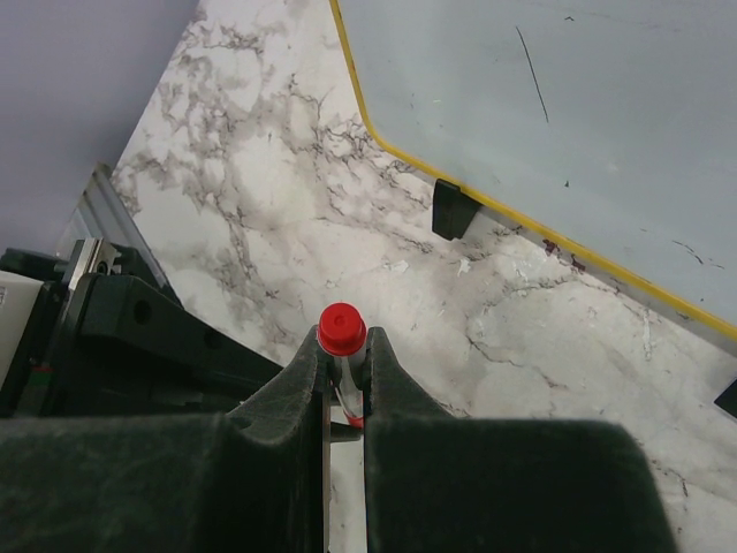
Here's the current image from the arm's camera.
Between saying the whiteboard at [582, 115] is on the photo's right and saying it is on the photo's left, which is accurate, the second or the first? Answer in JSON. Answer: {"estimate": "the first"}
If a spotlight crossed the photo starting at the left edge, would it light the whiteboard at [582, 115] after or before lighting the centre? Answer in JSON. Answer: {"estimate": "after"}
